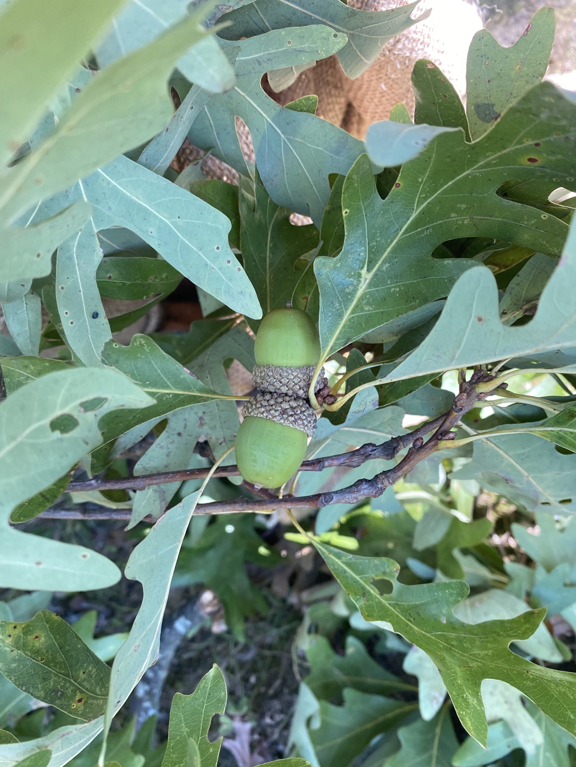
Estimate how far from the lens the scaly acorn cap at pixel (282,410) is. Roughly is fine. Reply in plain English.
Relative to the camera, the scaly acorn cap at pixel (282,410) sits at a depth of 6 in.
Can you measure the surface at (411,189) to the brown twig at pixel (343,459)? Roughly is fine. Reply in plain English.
The segment joining the surface at (411,189) and the brown twig at pixel (343,459) has a length of 3 in.
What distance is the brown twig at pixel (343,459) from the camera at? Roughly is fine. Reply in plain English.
By my estimate, the brown twig at pixel (343,459) is 7 in from the camera.
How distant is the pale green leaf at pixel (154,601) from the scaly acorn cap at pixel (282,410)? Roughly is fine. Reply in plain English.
A straight line from the scaly acorn cap at pixel (282,410) to the pale green leaf at pixel (154,601) would be 2 in long.
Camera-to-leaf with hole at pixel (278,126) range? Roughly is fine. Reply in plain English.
The photo places the leaf with hole at pixel (278,126) at a depth of 7 in.
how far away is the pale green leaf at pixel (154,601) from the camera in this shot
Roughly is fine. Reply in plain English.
The estimated depth of the pale green leaf at pixel (154,601) from the camera is 6 in.
